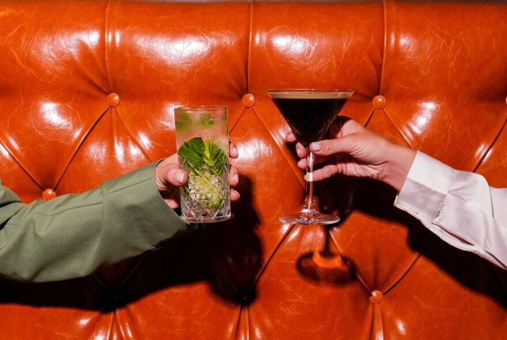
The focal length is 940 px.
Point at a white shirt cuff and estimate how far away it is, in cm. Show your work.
Pixel: (424, 188)
Opposite edges: (416, 216), (434, 159)
Span in pixels = √((434 − 416)² + (216 − 159)²) = 60 px
Actual span ≈ 8.1 cm
Depth = focal length × actual span / span in pixels = 940 × 8.1 / 60 = 126.9 cm
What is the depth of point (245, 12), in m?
1.31
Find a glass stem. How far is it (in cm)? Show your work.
Pixel: (309, 183)
Opposite edges: (309, 149), (309, 210)
Span in pixels = 210 − 149 = 61 px
Actual span ≈ 8.0 cm
Depth = focal length × actual span / span in pixels = 940 × 8.0 / 61 = 123.3 cm
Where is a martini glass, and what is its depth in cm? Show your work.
Pixel: (308, 131)
Opposite edges: (309, 89), (309, 223)
Span in pixels = 223 − 89 = 134 px
Actual span ≈ 16.9 cm
Depth = focal length × actual span / span in pixels = 940 × 16.9 / 134 = 118.6 cm
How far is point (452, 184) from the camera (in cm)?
125.5
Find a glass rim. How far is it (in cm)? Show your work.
Pixel: (311, 92)
Opposite edges: (265, 91), (353, 92)
Span in pixels = √((353 − 265)² + (92 − 91)²) = 88 px
Actual span ≈ 10.8 cm
Depth = focal length × actual span / span in pixels = 940 × 10.8 / 88 = 115.4 cm
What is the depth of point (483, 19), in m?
1.30
